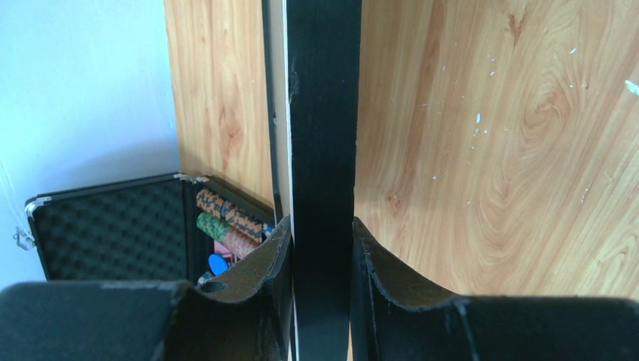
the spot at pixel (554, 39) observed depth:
240 mm
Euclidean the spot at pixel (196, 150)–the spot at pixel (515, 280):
508 mm
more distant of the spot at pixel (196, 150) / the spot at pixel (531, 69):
the spot at pixel (196, 150)
